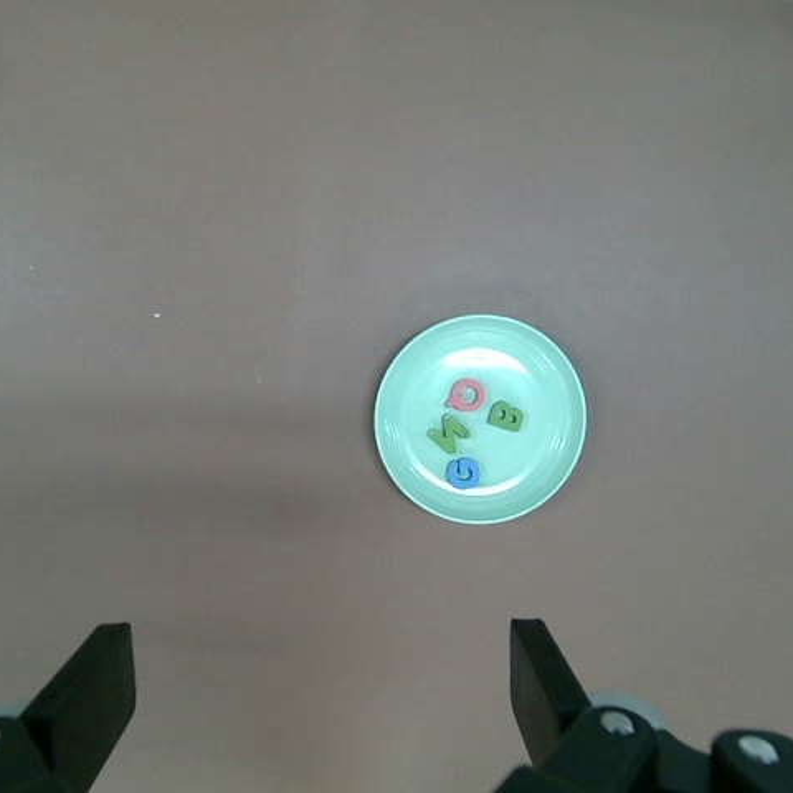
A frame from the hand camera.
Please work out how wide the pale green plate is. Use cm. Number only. 19.6
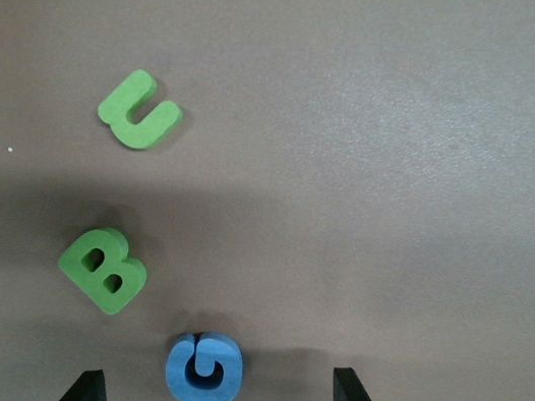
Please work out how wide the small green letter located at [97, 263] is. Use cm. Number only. 3.1
